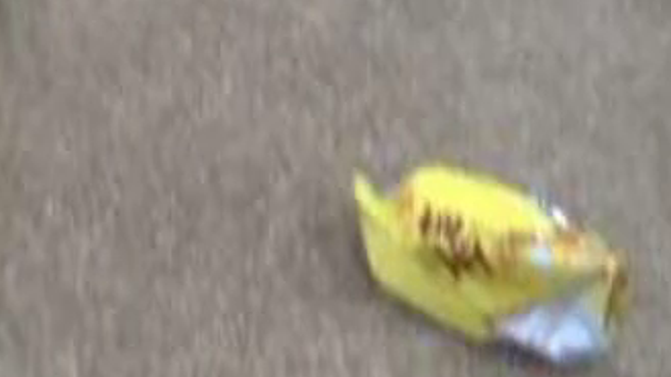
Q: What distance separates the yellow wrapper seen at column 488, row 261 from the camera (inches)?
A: 13.8 in
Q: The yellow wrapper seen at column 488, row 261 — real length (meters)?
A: 0.100 m
